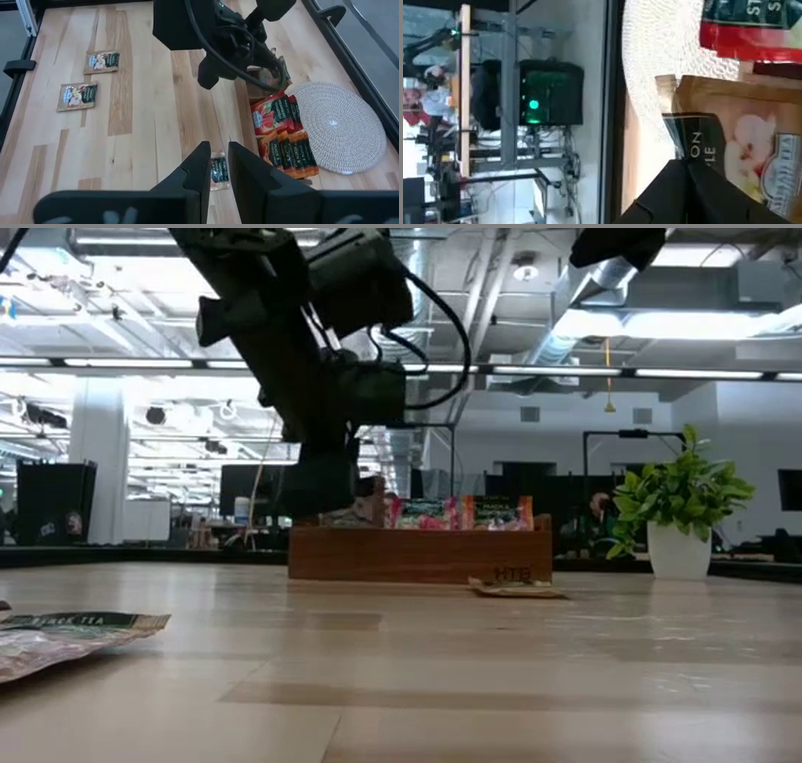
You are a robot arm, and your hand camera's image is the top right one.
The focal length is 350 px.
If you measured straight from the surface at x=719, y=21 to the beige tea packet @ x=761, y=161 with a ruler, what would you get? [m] 0.053
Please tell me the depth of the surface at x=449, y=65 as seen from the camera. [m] 2.156
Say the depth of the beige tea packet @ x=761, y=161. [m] 0.121
